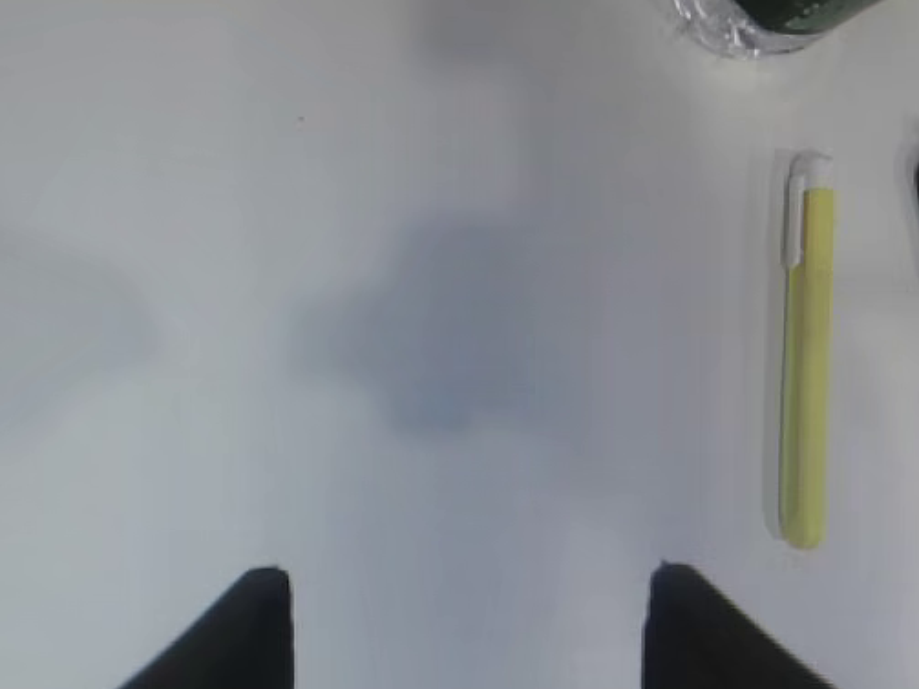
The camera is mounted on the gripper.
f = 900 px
Q: Lateral offset, tool tip to the yellow knife?
A: Right by 4.4 inches
Q: Please report the distance between the lens and the yellow knife.
A: 11.6 inches
